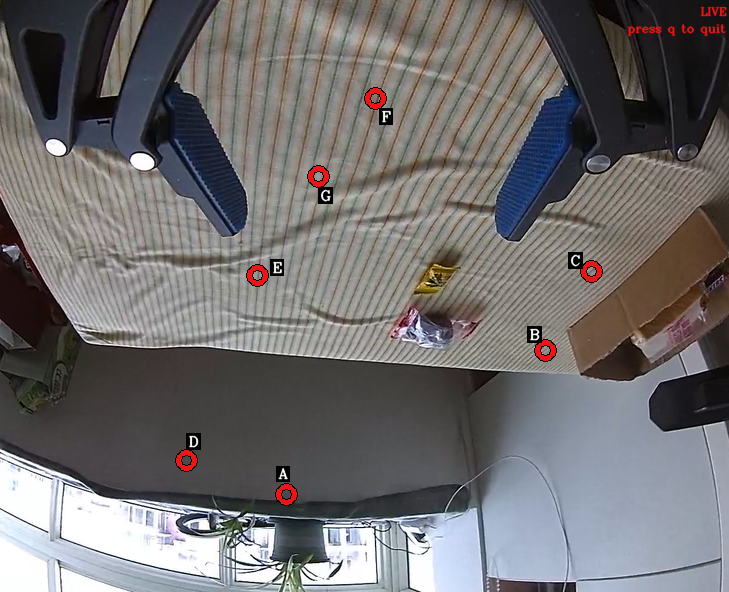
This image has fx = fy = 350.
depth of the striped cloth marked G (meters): 0.23
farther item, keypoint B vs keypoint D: keypoint D
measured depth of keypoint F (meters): 0.18
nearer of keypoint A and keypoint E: keypoint E
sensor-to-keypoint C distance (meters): 0.30
